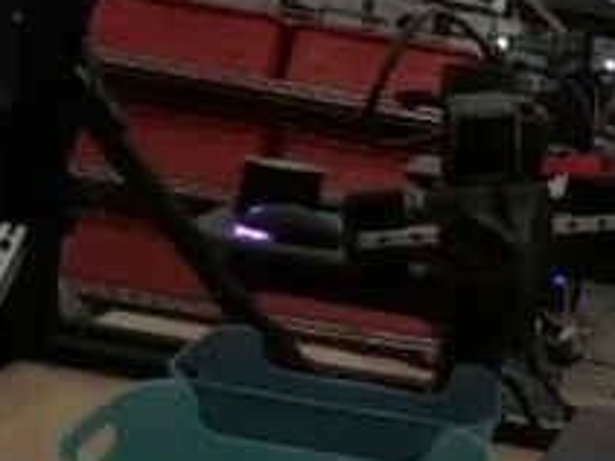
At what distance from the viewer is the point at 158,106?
2575mm

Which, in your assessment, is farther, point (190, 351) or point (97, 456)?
point (190, 351)

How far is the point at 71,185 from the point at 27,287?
0.086 metres

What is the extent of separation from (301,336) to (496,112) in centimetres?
45.7

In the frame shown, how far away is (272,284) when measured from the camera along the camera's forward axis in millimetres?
1082

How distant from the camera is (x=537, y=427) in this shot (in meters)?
0.738

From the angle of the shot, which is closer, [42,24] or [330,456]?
[330,456]

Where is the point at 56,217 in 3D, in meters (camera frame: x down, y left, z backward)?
(-0.009, 0.190, -0.803)

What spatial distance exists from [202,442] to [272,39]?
2030 mm

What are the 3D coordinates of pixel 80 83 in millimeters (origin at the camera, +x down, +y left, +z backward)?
(-110, 166, -778)

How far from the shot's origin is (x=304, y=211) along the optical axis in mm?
1157

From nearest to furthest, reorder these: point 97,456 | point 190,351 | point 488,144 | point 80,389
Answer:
1. point 97,456
2. point 488,144
3. point 190,351
4. point 80,389

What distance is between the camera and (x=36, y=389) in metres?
0.757

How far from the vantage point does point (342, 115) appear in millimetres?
2469

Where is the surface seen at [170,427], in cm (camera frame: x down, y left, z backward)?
(11.2, 7.4, -56.0)

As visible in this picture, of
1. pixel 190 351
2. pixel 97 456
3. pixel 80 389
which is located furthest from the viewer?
pixel 80 389

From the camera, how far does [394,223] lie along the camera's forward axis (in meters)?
0.593

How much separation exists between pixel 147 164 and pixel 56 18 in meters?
0.124

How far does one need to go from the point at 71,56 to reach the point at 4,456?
30.5 cm

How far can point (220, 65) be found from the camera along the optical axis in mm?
2530

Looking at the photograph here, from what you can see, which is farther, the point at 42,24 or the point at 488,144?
the point at 42,24

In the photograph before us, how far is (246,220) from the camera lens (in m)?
1.136

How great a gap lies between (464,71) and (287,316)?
0.479 m
